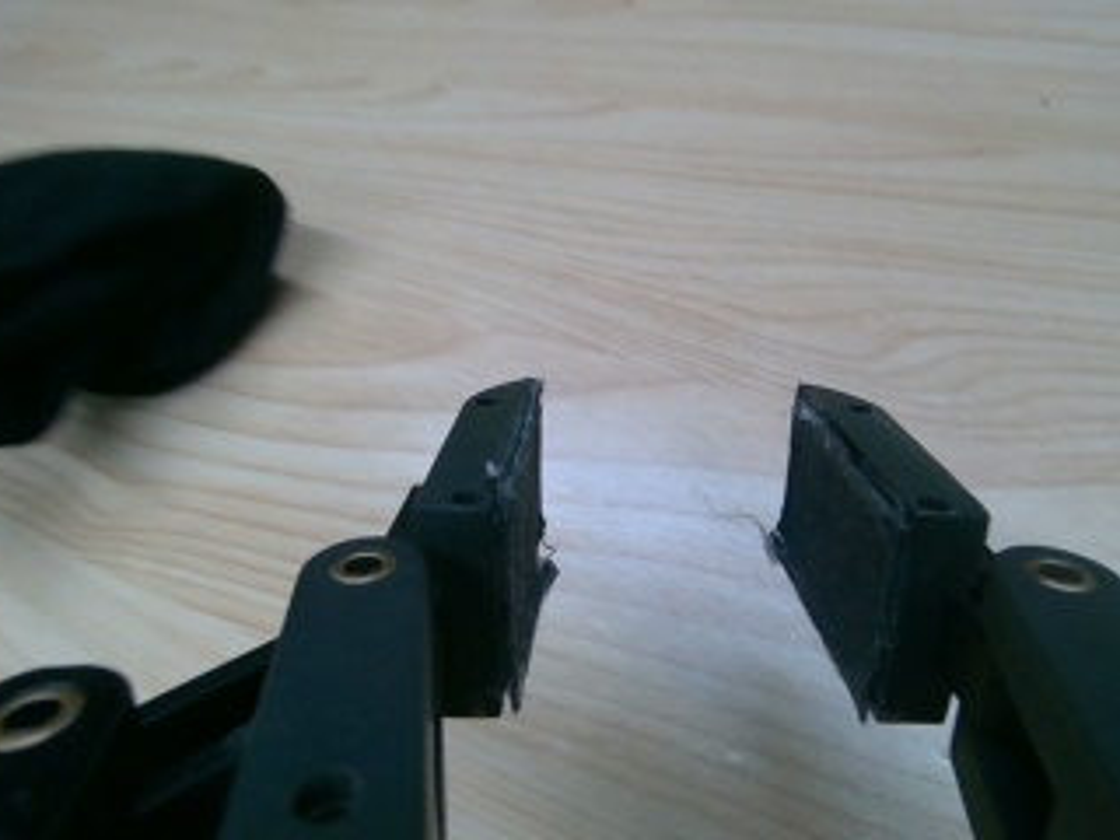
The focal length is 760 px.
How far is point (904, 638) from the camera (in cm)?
6.7
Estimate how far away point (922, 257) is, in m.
0.180
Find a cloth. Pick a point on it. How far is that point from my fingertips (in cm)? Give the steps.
Where the fingertips would meet: pixel (664, 464), depth ≈ 11.2 cm
Cloth: pixel (64, 292), depth ≈ 17.0 cm
Forward = object depth − fingertip depth = 17.0 − 11.2 = 5.8 cm
Right of the fingertips ≈ -13.0 cm
Down from the fingertips ≈ -3.5 cm
Straight-line distance = √(forward² + right² + down²) = √(5.8² + (-13.0)² + (-3.5)²) = 14.7 cm
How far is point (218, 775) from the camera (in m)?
0.062
